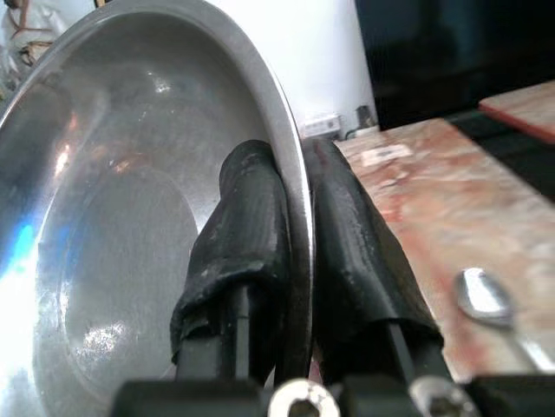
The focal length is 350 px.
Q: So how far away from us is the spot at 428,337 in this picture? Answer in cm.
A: 6.5 cm.
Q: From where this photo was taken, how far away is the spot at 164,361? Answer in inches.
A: 4.6 in.
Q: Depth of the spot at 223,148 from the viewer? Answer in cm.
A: 11.9 cm.
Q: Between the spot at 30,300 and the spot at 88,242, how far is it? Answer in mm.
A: 42 mm.
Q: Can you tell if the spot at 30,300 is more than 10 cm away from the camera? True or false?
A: True.
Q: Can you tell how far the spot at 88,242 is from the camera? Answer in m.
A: 0.160 m.
